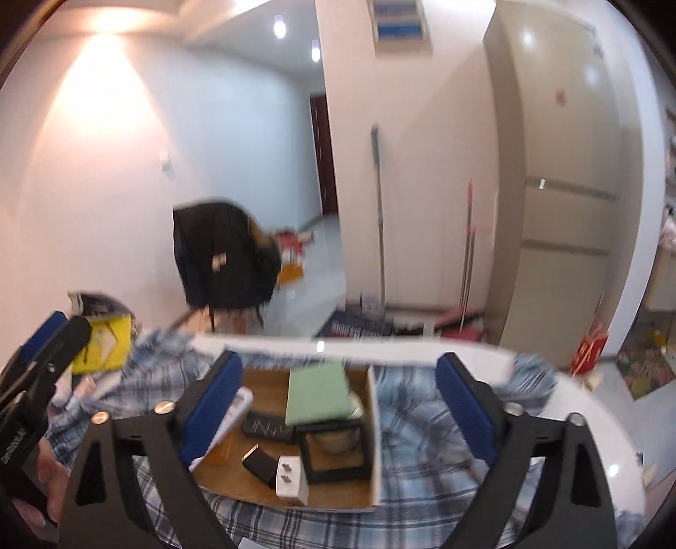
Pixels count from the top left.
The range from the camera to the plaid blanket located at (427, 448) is 9.3 inches.
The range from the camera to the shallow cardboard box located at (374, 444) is 8.8 inches.
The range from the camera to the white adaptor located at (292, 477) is 7.4 inches.
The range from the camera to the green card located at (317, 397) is 10.4 inches.
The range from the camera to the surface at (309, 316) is 72.4 inches.
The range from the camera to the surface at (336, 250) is 115.8 inches.
